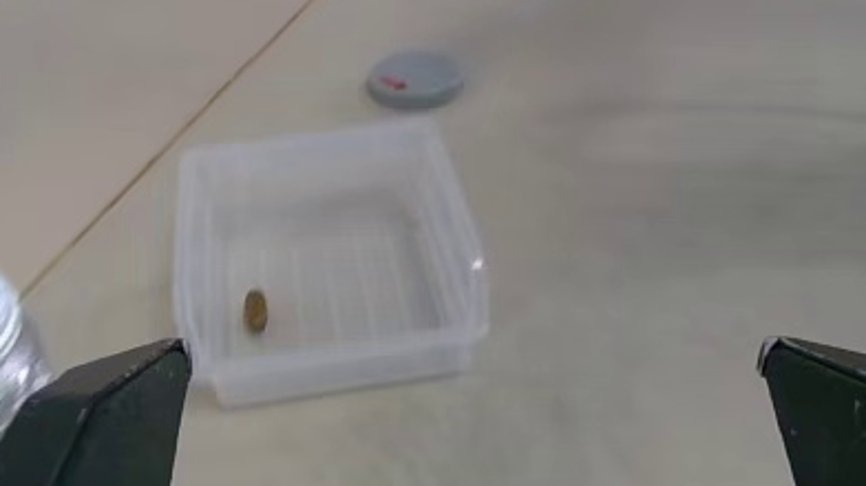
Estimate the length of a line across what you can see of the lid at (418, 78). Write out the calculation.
Actual size ≈ 5.1 cm
Endpoints: (365, 84), (461, 75)
Size in the image = √((461 − 365)² + (84 − 75)²) = 96 px
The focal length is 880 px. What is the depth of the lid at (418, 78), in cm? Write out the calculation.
Distance = focal length × actual size ÷ size in the image = 880 × 5.1 ÷ 96 = 46.8 cm
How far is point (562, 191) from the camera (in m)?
0.382
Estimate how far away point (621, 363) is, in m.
0.304
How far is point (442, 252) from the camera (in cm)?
33.6
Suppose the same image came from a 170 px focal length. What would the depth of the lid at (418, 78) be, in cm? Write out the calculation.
Distance = focal length × actual size ÷ size in the image = 170 × 5.1 ÷ 96 = 9.0 cm
